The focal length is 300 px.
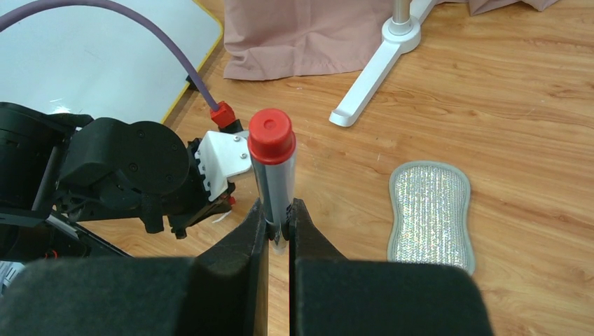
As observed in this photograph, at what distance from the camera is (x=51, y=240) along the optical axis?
49.7 centimetres

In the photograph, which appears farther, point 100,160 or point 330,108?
point 330,108

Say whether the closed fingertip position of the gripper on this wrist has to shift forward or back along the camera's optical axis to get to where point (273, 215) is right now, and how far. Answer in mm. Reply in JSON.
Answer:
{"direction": "back", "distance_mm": 49}

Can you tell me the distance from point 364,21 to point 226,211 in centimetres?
37.8

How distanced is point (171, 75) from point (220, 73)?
0.09 meters

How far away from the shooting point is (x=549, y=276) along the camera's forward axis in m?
0.32

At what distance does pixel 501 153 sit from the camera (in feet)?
1.23

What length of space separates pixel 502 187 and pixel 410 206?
113mm

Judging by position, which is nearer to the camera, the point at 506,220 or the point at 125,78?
the point at 506,220

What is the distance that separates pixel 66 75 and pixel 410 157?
1.689 feet

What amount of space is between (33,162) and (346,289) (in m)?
0.27

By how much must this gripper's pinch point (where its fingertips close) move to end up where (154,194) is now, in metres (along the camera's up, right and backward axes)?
(-0.001, -0.095, -0.067)

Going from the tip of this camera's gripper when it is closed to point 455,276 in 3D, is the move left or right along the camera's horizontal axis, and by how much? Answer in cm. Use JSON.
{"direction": "right", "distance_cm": 2.4}

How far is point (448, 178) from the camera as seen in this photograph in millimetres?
365

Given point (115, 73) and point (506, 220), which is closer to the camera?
point (506, 220)

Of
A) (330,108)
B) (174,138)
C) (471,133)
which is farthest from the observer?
(330,108)

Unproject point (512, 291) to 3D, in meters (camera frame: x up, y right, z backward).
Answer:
(-0.135, 0.234, -0.320)

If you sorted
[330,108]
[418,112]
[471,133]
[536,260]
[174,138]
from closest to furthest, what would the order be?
1. [174,138]
2. [536,260]
3. [471,133]
4. [418,112]
5. [330,108]

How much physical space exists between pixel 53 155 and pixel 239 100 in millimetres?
329

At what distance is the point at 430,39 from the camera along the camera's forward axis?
469mm

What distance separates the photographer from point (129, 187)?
20.9 centimetres

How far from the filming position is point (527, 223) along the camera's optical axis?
34.0cm

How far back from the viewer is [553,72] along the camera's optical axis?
0.40 metres

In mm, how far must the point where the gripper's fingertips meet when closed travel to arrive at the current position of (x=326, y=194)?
276

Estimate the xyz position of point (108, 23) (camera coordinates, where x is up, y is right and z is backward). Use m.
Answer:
(0.227, -0.295, -0.474)

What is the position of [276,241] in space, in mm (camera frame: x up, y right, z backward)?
(-27, -6, -107)

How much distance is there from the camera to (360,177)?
415 mm
